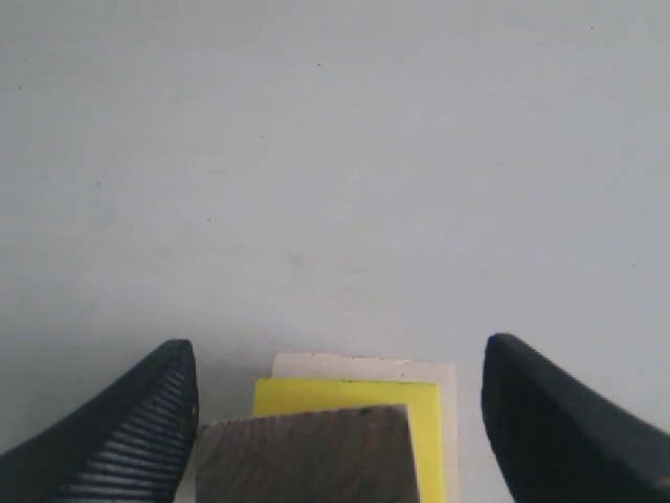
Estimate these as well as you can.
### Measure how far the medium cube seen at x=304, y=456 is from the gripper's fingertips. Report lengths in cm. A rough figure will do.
2cm away.

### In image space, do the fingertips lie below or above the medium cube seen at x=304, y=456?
In the 2D image, the fingertips are above the medium cube seen at x=304, y=456.

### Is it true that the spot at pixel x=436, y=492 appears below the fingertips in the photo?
Yes.

